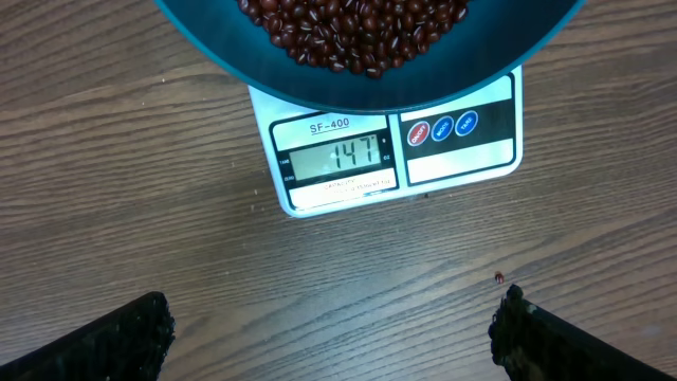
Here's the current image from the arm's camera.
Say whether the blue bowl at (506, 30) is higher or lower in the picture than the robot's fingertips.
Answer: Higher
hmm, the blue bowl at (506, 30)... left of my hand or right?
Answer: Right
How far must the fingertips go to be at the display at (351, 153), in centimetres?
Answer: 12.3 centimetres
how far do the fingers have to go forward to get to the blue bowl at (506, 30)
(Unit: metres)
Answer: 0.081 metres
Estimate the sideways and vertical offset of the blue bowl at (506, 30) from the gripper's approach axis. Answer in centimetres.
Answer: 6.7 centimetres to the right and 7.0 centimetres up
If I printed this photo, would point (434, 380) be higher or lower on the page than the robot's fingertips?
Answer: Lower
